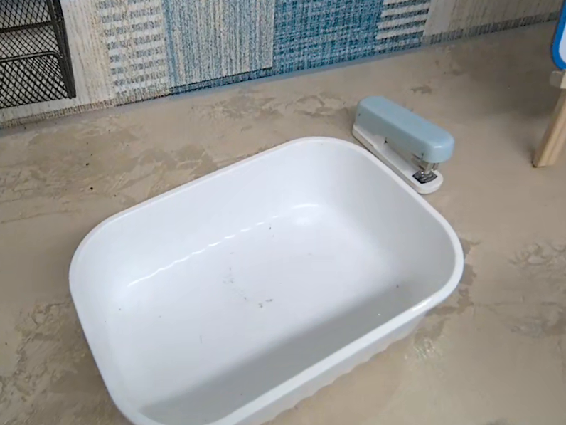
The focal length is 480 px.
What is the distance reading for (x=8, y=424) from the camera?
28.5 centimetres

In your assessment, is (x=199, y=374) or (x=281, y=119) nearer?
(x=199, y=374)

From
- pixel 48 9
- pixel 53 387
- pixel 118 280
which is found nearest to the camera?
pixel 53 387

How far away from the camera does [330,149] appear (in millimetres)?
393

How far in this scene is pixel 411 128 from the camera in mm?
439

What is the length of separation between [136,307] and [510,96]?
1.460ft

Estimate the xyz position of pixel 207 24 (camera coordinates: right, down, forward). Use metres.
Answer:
(-0.087, -0.194, 0.536)

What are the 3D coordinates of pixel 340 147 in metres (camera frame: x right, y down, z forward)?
(0.042, -0.047, 0.391)

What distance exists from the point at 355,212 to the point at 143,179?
0.644ft

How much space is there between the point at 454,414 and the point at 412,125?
0.228 m

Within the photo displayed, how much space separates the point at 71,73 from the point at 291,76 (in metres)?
0.267

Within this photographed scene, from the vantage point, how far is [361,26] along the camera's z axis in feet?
1.975

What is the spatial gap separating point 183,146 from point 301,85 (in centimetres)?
16.2

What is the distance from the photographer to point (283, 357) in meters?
0.329

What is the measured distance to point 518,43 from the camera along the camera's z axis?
24.59 inches

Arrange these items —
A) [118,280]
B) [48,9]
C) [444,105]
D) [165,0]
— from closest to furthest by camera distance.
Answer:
[118,280] < [48,9] < [165,0] < [444,105]

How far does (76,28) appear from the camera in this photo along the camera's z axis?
0.488m

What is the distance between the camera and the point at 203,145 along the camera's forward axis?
48.0cm

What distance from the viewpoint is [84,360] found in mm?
317

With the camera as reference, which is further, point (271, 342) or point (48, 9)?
point (48, 9)

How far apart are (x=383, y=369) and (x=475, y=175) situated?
21.6cm

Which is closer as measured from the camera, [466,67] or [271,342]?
[271,342]

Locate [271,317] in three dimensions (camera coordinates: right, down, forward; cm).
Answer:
(-1.1, 7.2, 34.8)
